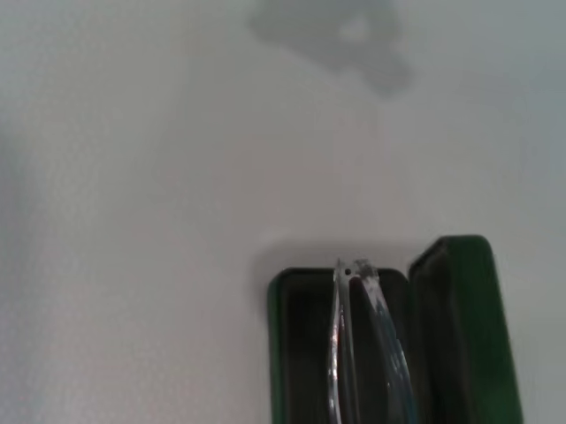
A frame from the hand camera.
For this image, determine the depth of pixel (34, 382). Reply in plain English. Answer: The estimated depth of pixel (34, 382) from the camera is 8.4 inches.
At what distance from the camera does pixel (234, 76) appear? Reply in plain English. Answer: Seen from the camera, pixel (234, 76) lies at a depth of 11.5 inches.
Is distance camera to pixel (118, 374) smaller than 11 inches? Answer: yes
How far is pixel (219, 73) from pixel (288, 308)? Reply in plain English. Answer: The segment joining pixel (219, 73) and pixel (288, 308) has a length of 5.2 inches.
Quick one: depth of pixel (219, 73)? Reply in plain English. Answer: From the viewpoint of this photo, pixel (219, 73) is 11.3 inches away.
